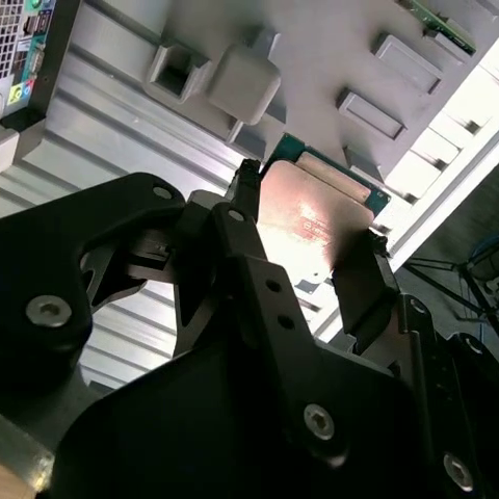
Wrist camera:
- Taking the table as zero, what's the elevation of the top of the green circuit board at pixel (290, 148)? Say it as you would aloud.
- twenty-two centimetres
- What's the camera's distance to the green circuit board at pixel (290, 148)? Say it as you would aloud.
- thirteen centimetres
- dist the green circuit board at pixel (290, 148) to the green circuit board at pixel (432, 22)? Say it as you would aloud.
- twenty-two centimetres
